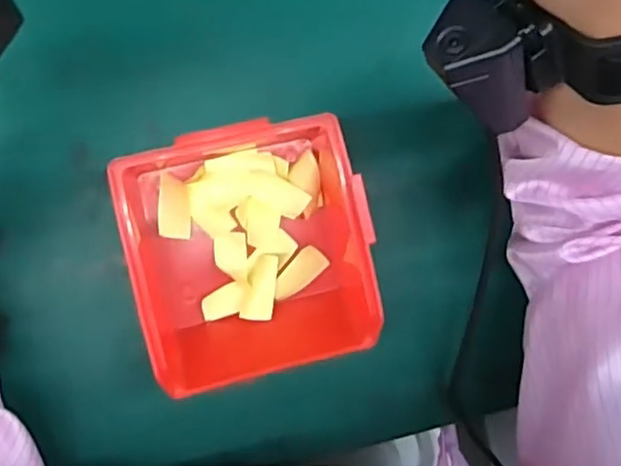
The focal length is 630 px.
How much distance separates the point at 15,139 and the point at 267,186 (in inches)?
5.86

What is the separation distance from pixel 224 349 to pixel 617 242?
225 mm

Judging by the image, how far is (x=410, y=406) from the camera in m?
0.41

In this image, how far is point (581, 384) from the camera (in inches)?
11.65

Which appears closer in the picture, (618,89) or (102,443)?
(618,89)

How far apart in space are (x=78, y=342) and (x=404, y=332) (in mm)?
206

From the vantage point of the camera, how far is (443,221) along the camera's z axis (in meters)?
0.40

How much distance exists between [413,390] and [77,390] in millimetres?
212

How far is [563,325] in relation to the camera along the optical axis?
32.3 centimetres

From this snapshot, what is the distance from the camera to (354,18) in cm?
39.1

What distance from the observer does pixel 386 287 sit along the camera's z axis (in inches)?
16.43

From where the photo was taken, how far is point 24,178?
370mm

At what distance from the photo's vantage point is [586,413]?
0.29 m

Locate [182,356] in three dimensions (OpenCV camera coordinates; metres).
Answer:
(-0.074, 0.071, 0.364)

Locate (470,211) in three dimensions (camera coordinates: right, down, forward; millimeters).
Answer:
(101, -14, 396)

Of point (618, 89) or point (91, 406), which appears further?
point (91, 406)

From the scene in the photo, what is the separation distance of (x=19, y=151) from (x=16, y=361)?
12.3 centimetres

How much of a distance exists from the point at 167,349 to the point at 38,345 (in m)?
0.08

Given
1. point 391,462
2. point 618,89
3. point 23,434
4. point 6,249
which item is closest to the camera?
point 618,89

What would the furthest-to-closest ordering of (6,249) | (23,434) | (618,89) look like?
(6,249) → (23,434) → (618,89)

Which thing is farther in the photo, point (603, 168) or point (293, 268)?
point (293, 268)

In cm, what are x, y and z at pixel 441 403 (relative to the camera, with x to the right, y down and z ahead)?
(8.5, 11.1, 40.7)

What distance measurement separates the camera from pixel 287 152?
0.39m
